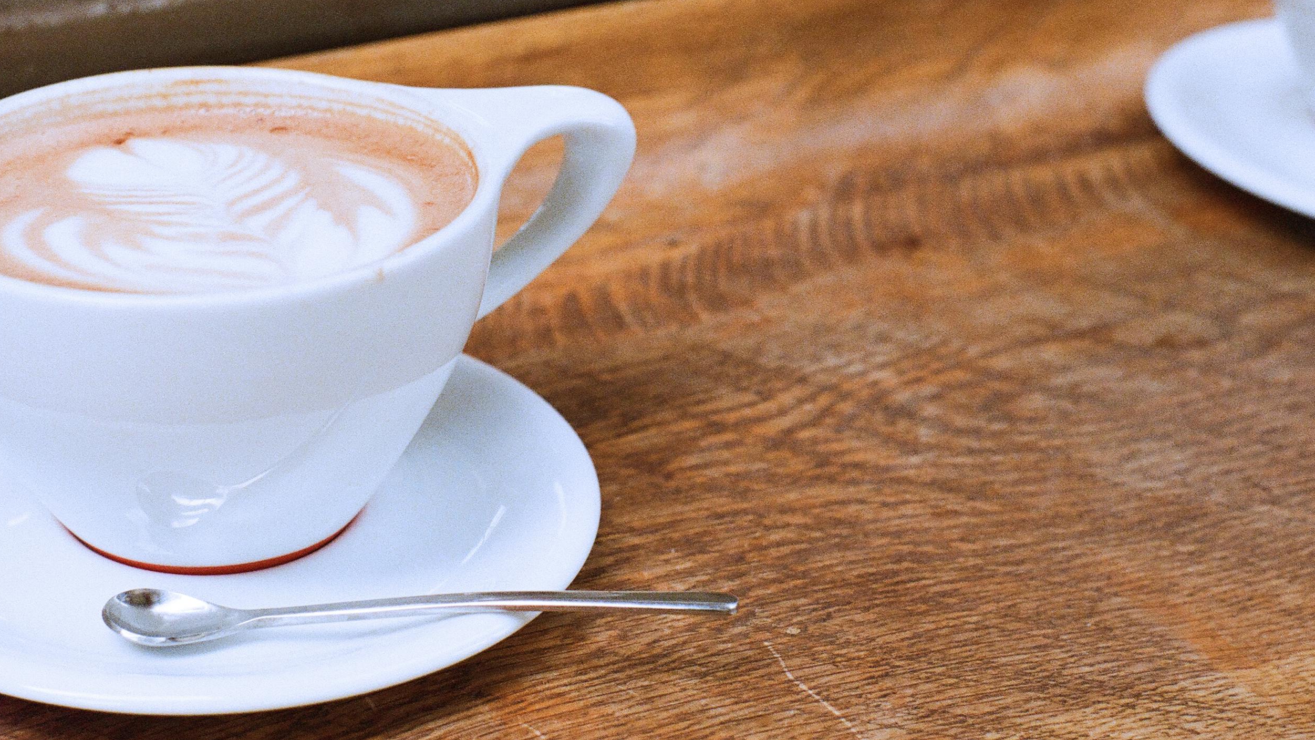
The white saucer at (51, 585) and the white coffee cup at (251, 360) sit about 0.069 m from each other.
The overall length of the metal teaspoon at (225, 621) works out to 0.115 m.
